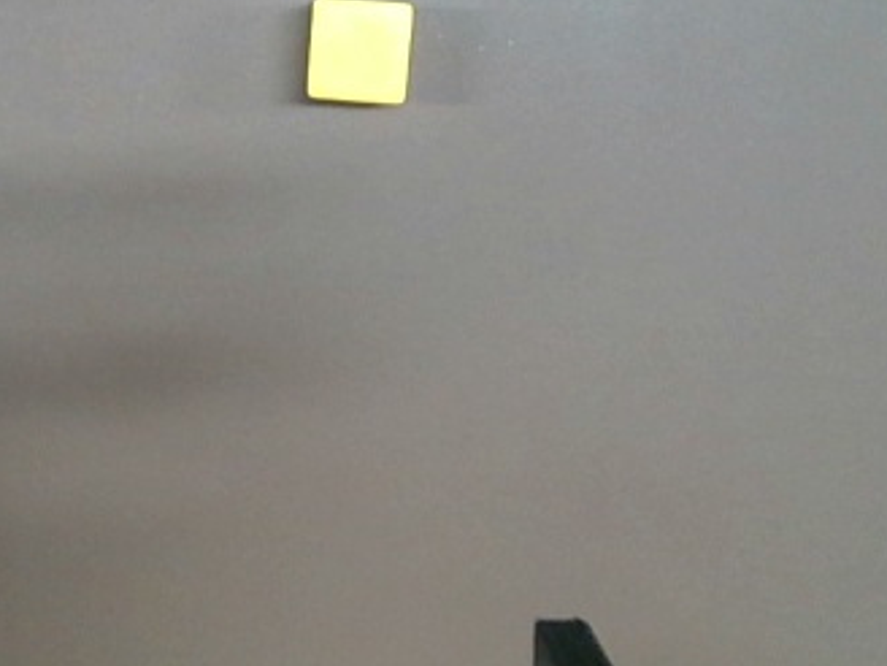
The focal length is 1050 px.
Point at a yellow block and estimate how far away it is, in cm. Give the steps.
Position in the image: (358, 50)
Edges: (309, 47), (409, 54)
Span in the image = sqrt((409 - 309)^2 + (54 - 47)^2) = 100 px
Physical span: about 5.1 cm
Depth = focal length * physical span / span in the image = 1050 * 5.1 / 100 = 53.5 cm
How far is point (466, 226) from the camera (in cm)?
59.3
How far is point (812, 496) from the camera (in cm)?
62.4
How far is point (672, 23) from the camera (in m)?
0.57
